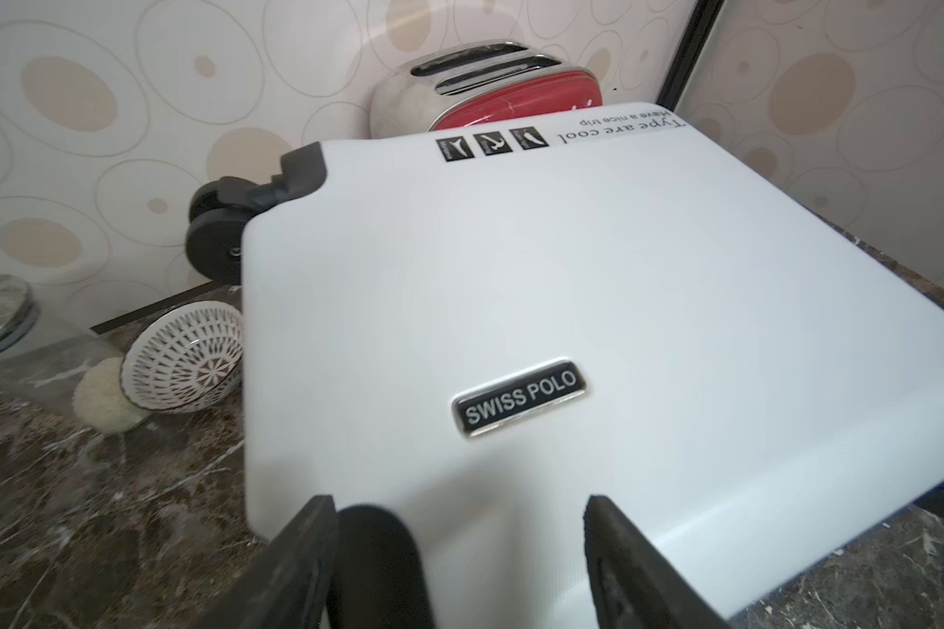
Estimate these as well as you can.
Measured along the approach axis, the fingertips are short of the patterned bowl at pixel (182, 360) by 24.9 cm.
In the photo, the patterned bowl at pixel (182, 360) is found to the left of the gripper.
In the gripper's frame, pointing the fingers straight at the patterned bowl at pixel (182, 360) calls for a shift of 29.3 cm to the left and 12.2 cm down.
